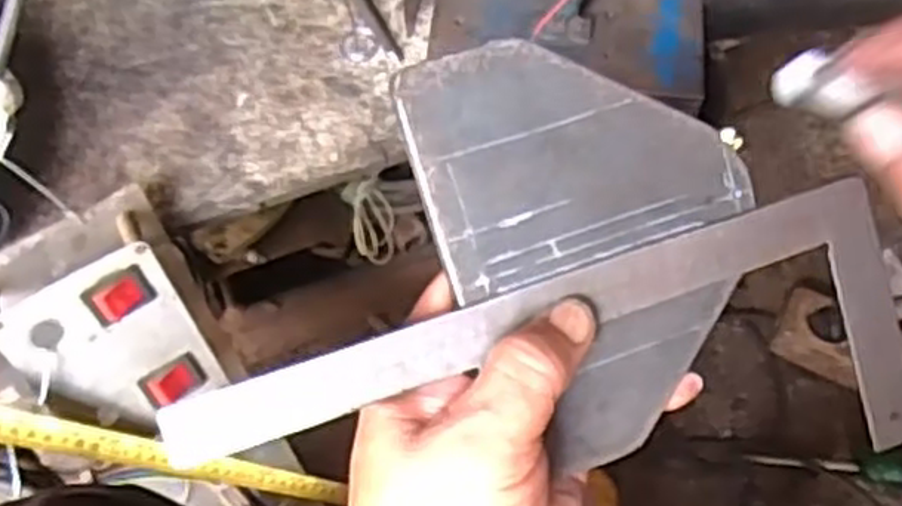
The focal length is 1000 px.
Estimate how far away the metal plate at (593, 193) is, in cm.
32.8
